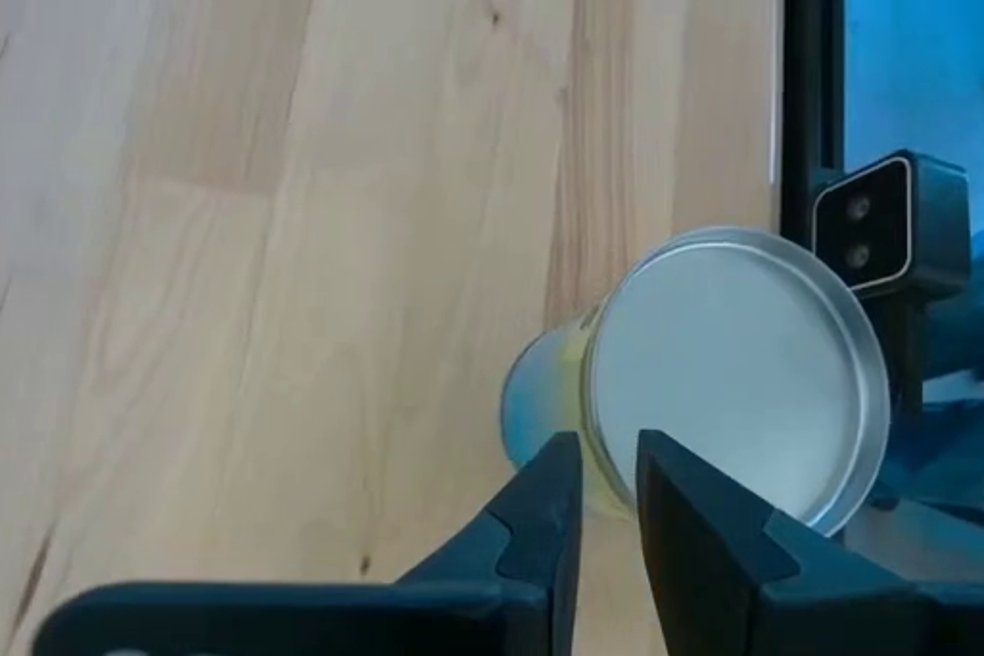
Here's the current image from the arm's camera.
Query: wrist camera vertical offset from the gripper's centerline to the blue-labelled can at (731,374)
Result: Up: 0.7 cm.
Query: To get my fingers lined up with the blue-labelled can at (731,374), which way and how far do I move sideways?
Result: Right: 2.9 cm.
